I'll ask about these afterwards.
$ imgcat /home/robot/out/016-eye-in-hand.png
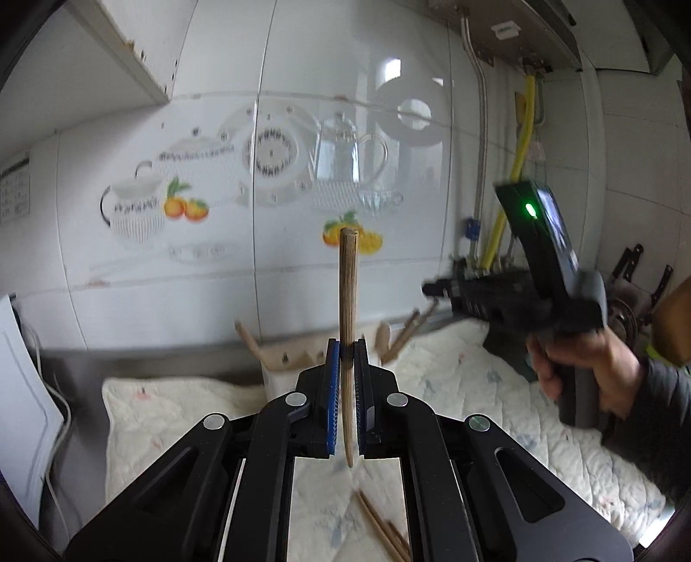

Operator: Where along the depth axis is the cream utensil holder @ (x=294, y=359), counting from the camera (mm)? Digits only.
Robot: 346
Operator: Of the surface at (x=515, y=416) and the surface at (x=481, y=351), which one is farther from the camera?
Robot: surface at (x=481, y=351)
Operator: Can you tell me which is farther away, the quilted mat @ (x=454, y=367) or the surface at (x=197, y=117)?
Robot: quilted mat @ (x=454, y=367)
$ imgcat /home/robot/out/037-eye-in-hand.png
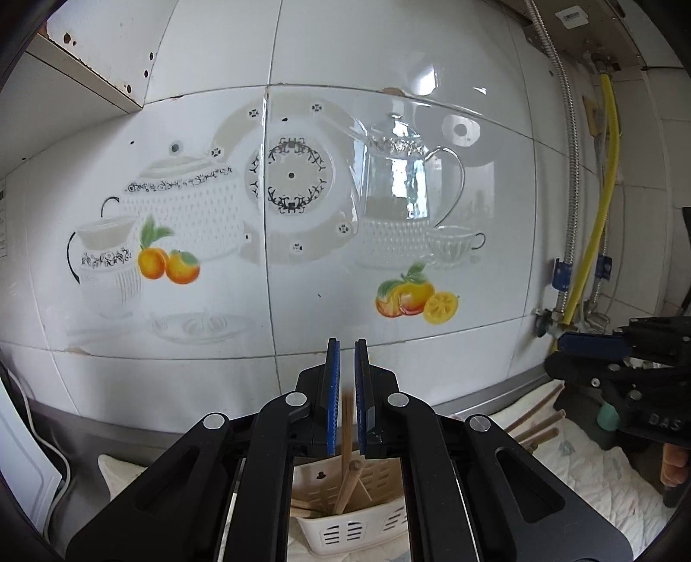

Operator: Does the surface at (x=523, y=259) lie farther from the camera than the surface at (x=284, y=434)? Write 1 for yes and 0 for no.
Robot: 1
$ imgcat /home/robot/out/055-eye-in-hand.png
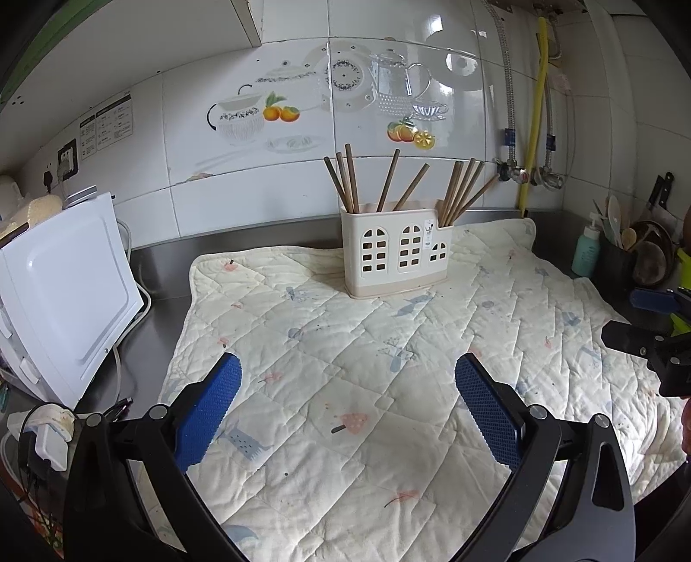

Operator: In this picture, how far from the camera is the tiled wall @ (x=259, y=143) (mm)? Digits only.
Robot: 416
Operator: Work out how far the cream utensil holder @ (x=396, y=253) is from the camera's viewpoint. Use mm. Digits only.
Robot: 419
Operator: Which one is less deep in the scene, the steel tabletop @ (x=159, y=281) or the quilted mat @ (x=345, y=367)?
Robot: quilted mat
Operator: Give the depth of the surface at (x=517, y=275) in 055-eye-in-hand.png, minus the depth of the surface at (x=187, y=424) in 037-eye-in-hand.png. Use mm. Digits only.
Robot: 242
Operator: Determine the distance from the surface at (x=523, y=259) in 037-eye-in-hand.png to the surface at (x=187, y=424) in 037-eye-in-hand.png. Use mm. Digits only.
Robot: 466
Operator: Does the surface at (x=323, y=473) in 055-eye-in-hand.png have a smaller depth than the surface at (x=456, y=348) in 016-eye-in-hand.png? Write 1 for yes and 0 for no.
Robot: 1
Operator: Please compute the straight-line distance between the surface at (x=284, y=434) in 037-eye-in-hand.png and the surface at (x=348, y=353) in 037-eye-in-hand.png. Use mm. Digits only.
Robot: 203
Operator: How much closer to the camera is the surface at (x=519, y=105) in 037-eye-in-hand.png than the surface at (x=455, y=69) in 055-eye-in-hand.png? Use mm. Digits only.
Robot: 148
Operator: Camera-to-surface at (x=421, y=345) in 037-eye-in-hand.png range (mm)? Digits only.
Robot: 284
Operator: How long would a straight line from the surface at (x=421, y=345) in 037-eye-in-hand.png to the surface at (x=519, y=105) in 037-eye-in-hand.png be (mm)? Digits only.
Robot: 341
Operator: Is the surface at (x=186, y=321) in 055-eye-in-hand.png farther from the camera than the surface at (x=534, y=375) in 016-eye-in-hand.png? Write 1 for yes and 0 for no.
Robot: 0
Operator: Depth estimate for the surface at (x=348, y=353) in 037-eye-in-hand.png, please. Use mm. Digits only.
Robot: 263
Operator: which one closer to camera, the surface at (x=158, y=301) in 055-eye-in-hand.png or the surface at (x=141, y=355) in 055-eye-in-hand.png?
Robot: surface at (x=141, y=355) in 055-eye-in-hand.png
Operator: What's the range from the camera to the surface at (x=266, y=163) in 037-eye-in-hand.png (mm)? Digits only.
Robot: 200
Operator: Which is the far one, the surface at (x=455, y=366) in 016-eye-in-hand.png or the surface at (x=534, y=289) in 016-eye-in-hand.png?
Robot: surface at (x=455, y=366) in 016-eye-in-hand.png
